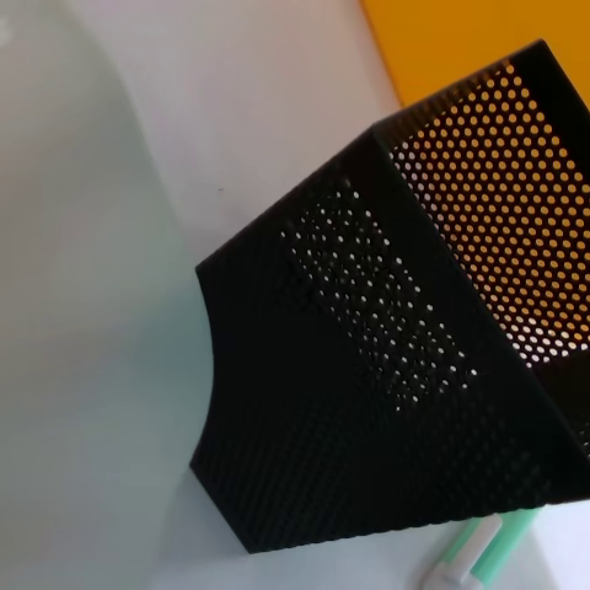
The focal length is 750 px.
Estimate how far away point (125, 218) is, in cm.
21.8
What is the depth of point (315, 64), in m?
0.29
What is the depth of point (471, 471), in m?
0.14
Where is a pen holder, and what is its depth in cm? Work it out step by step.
Pixel: (434, 358)
Opposite edges: (315, 173), (529, 507)
Size in the image = sqrt((529 - 315)**2 + (507 - 173)**2) = 397 px
Real size ~ 7.0 cm
Depth = focal length * real size / size in the image = 750 * 7.0 / 397 = 13.2 cm
